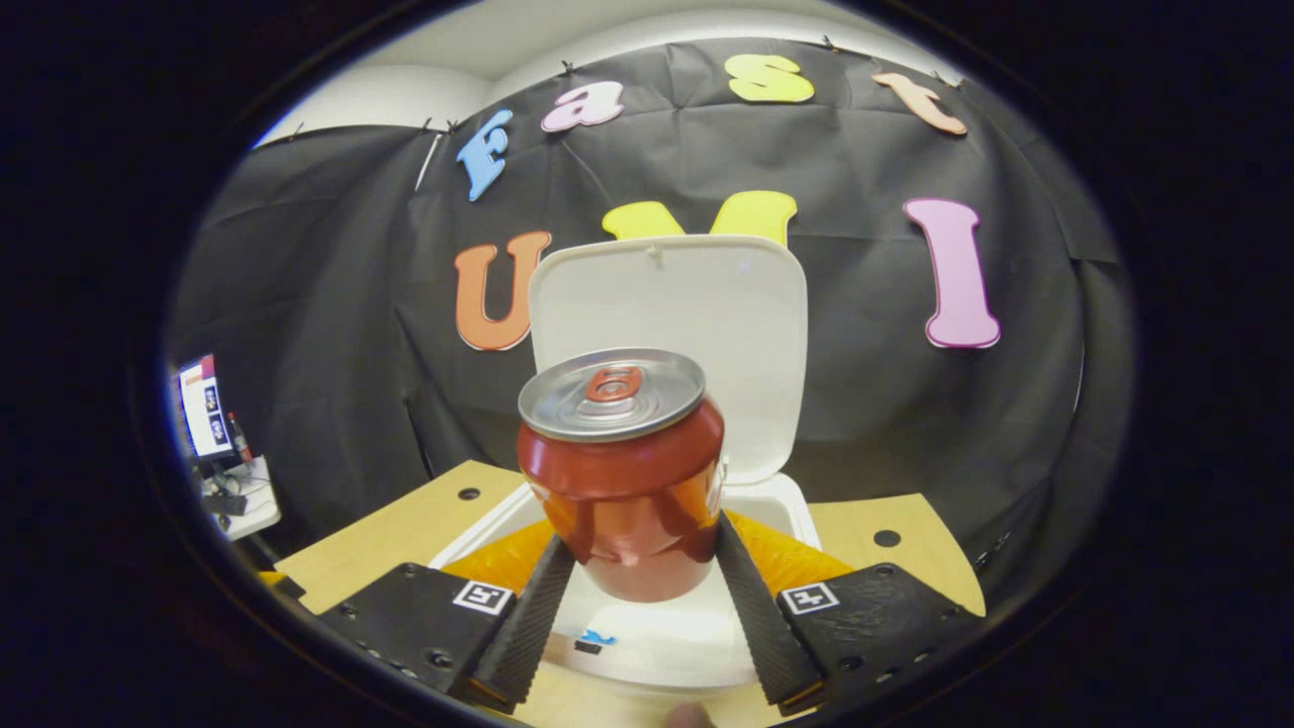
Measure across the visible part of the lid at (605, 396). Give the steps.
Real size ≈ 5.2 cm
Edge pixels: (518, 408), (704, 383)
Size in the image = √((704 − 518)² + (408 − 383)²) = 188 px
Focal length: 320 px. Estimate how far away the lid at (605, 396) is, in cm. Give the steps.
Distance from the camera = focal length × real size ÷ size in the image = 320 × 5.2 ÷ 188 = 8.9 cm
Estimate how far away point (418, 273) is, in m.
0.750
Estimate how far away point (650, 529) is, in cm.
8.2
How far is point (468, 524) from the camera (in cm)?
51.4
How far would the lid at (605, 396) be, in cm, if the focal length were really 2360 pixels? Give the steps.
Distance from the camera = focal length × real size ÷ size in the image = 2360 × 5.2 ÷ 188 = 65.3 cm
